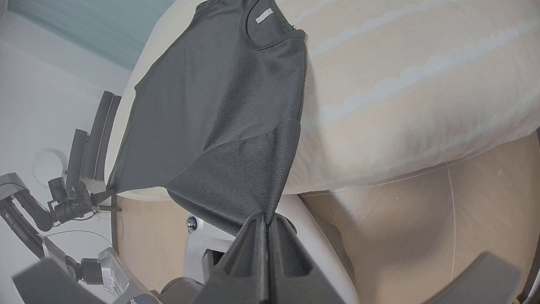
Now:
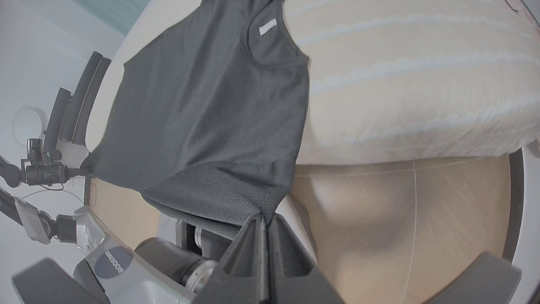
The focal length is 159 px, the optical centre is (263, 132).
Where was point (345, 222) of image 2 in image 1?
[381, 235]
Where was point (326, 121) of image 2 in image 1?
[352, 154]
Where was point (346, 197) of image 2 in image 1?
[379, 209]
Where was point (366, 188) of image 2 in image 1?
[399, 195]
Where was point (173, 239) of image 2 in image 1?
[200, 278]
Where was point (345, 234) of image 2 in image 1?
[382, 248]
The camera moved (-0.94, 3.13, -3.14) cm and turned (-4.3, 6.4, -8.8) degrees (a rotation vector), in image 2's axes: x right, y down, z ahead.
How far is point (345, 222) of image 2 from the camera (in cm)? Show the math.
Same point in image 1: (381, 235)
Lens distortion: too large to triangulate
Depth by eye ≈ 44.7 cm
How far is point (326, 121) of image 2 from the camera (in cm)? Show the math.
Same point in image 1: (352, 154)
Lens distortion: too large to triangulate
Depth by eye ≈ 16.6 cm
